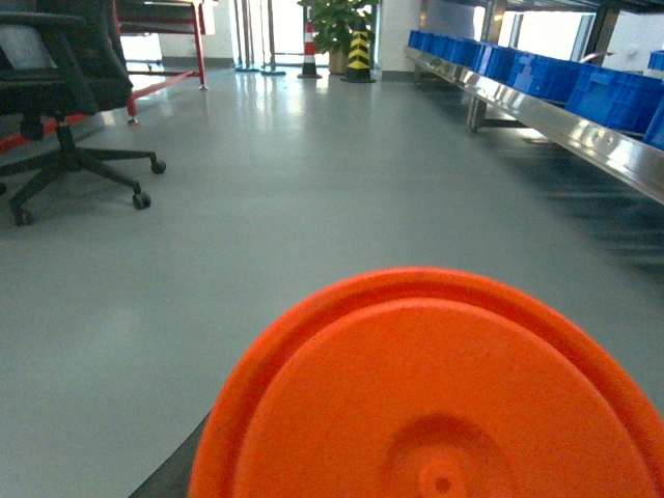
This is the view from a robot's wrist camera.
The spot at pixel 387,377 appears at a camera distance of 7.8 centimetres.
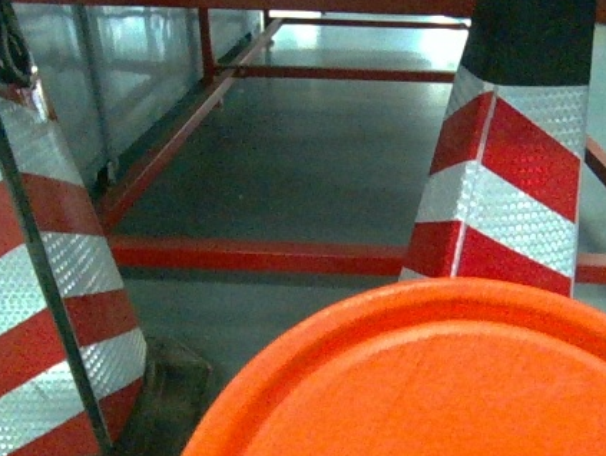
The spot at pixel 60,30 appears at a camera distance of 127.3 centimetres.
